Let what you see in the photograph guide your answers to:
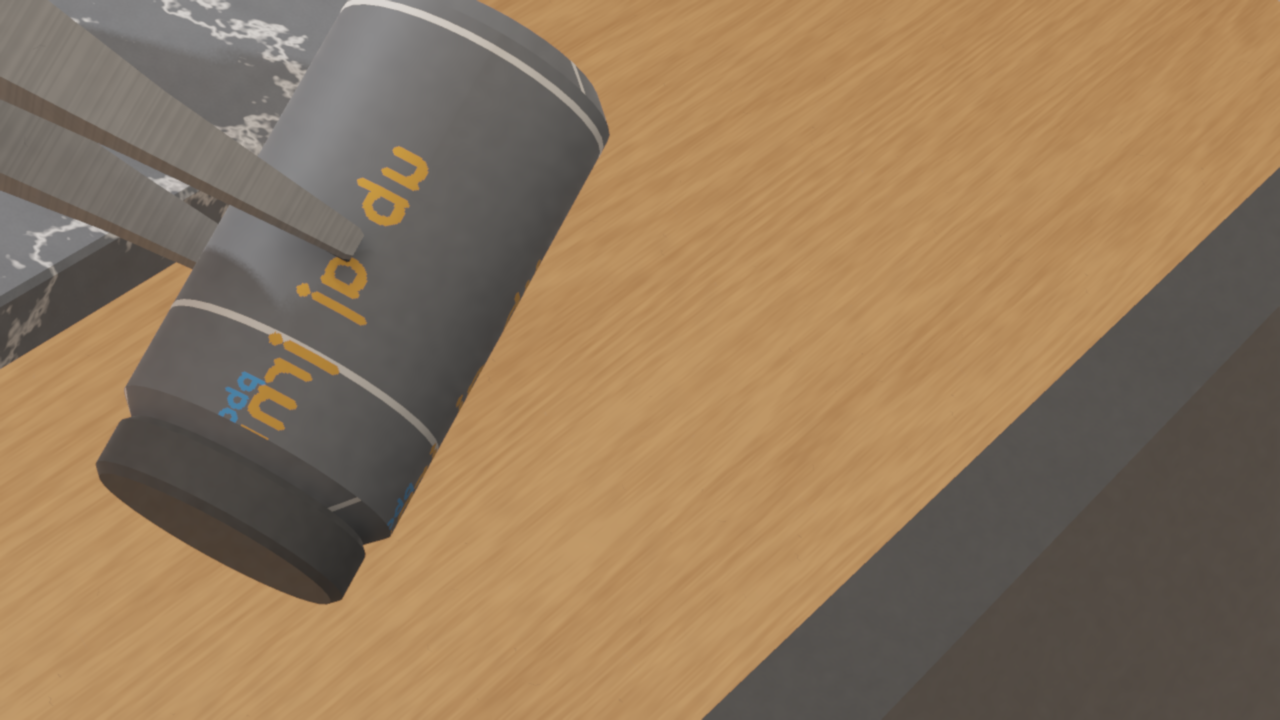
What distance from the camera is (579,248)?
117.27 inches

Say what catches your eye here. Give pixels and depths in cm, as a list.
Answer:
- jar (375, 345): 84.2 cm

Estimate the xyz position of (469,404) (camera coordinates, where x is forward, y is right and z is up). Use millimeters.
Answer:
(2761, -124, -32)

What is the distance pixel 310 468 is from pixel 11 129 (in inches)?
5.11

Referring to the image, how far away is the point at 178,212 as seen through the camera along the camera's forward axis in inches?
35.79

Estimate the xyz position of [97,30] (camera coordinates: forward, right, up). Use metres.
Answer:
(1.230, -0.175, 0.106)

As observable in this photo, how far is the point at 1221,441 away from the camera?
737 mm

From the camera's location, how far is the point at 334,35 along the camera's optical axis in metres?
0.874

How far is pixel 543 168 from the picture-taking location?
0.864 metres

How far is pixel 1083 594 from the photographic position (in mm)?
683

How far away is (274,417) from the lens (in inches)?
32.83

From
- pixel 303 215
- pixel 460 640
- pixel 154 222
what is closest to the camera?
pixel 303 215

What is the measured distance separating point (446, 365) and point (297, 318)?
37 mm

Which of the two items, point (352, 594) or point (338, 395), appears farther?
point (352, 594)

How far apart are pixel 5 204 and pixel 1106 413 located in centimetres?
54.2

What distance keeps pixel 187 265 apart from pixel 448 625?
5.380 feet

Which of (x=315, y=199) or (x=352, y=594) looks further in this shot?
(x=352, y=594)

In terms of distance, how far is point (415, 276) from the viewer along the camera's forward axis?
2.776ft
